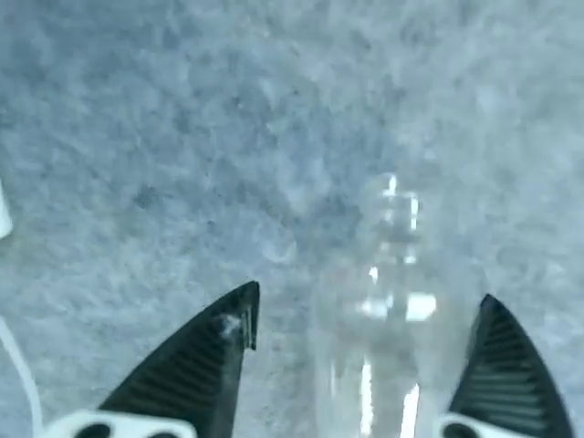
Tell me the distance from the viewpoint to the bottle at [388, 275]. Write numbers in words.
twelve centimetres
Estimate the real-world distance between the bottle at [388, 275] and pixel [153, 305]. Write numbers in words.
eight centimetres
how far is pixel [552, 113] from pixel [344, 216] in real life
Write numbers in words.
six centimetres
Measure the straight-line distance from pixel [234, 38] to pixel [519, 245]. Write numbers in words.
ten centimetres
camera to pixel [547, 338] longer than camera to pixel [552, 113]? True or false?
true
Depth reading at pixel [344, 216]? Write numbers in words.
twelve centimetres
